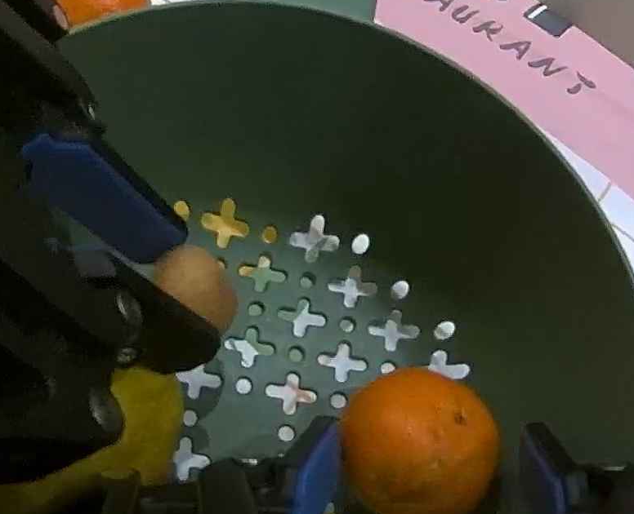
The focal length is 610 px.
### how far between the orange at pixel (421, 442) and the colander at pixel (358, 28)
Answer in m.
Roughly 0.108 meters

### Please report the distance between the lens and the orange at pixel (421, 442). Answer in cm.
Roughly 12.7 centimeters

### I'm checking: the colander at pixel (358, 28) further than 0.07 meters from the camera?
Yes

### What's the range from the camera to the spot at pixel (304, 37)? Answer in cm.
Roughly 16.4 centimeters

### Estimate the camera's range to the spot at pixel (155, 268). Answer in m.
Roughly 0.158 meters

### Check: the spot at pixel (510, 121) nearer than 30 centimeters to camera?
Yes

